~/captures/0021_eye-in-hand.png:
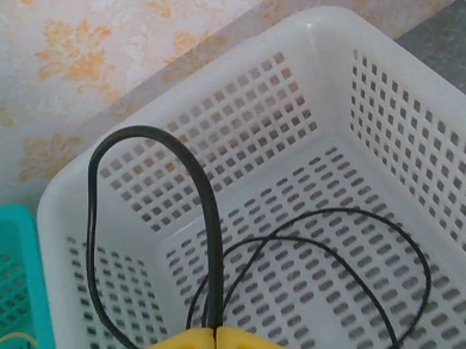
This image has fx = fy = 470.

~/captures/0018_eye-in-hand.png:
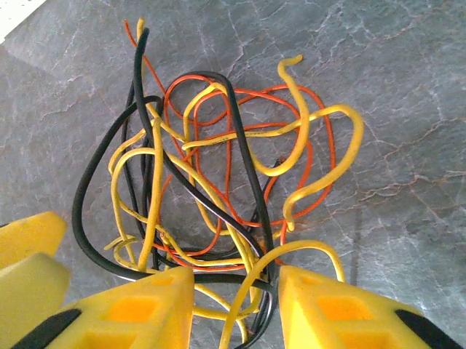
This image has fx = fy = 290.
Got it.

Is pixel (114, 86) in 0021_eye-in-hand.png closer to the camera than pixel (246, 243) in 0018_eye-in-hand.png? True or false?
False

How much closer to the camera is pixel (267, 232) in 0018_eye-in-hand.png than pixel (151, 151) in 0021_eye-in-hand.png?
9.9 in

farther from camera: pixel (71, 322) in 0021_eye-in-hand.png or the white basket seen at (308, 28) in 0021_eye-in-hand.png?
The white basket seen at (308, 28) in 0021_eye-in-hand.png

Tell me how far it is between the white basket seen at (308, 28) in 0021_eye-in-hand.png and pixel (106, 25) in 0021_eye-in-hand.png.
5.6 in

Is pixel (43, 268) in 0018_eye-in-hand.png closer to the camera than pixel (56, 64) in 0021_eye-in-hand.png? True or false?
True

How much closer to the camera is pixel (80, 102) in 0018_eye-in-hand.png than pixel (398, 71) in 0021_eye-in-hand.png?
1.7 in

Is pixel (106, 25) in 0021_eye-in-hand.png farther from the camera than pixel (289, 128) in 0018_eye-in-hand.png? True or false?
True

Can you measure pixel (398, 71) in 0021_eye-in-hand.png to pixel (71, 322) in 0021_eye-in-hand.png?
9.7 in

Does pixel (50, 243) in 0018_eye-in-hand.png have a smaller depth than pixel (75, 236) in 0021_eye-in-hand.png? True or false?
True

